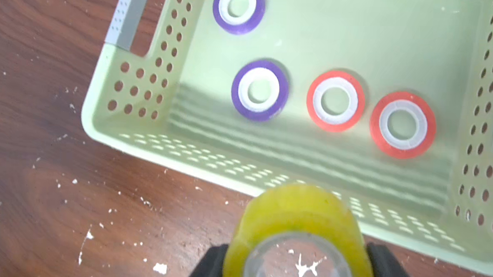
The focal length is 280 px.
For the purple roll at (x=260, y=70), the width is 57 mm.
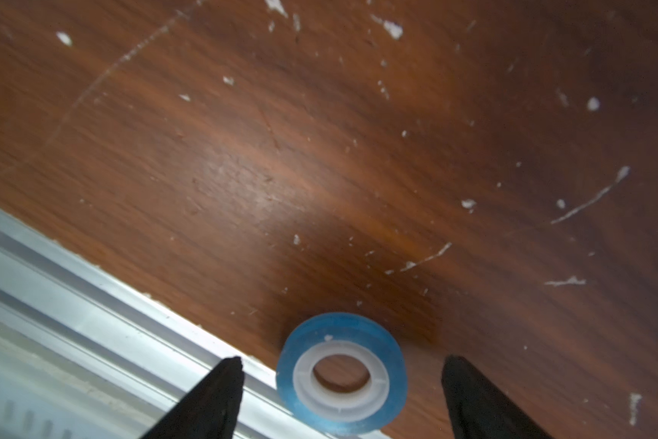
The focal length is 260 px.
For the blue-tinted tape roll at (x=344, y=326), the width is 53 mm.
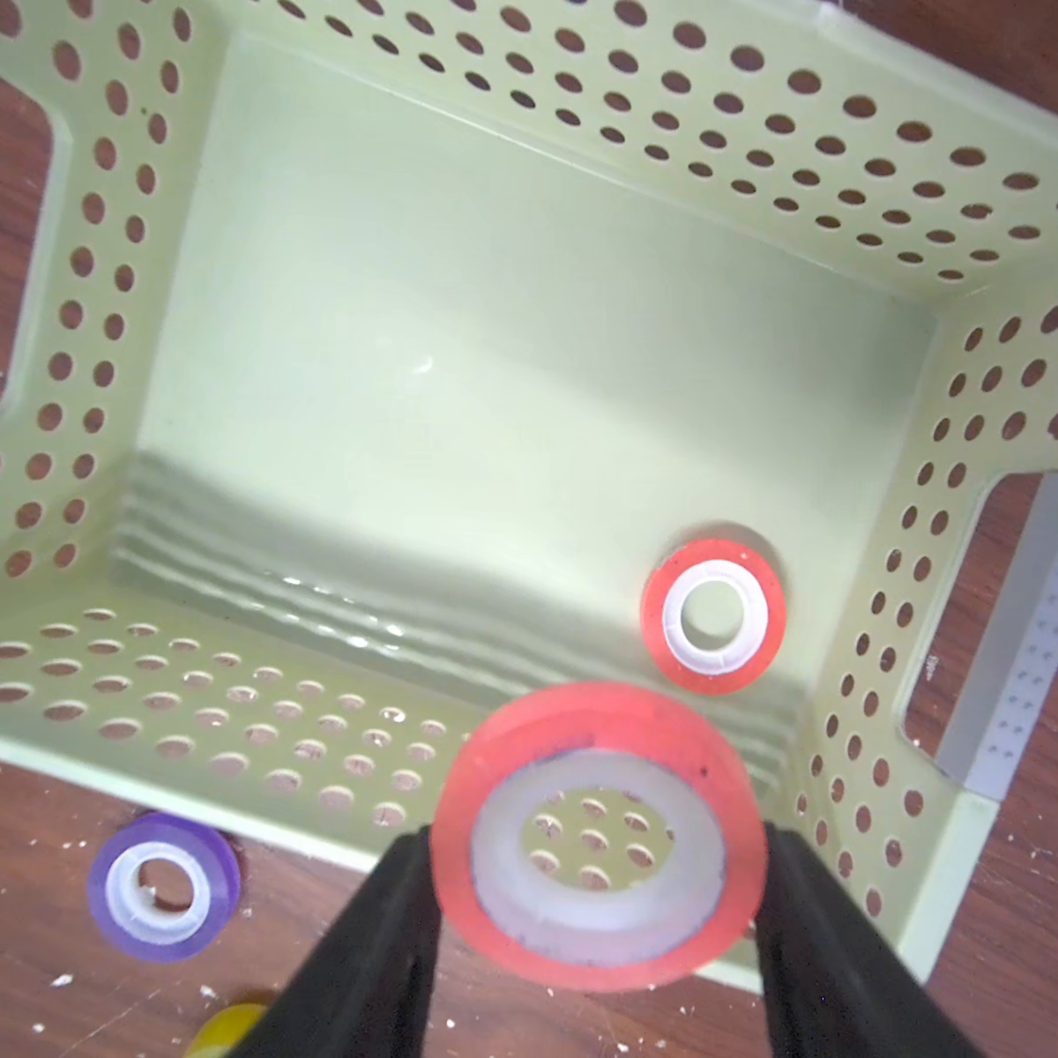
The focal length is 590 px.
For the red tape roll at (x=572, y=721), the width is 47 mm.
